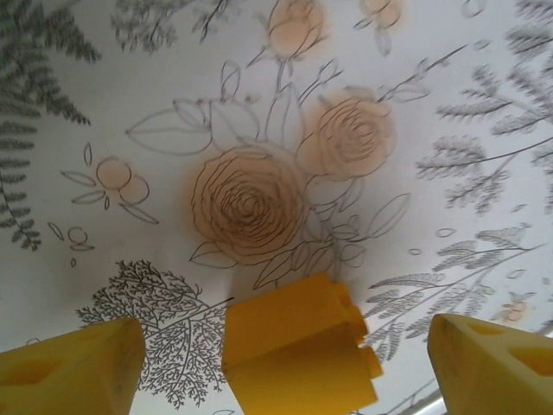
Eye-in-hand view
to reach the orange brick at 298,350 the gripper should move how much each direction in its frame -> The move is 0.4 centimetres to the right, 0.6 centimetres down and 0.1 centimetres back.
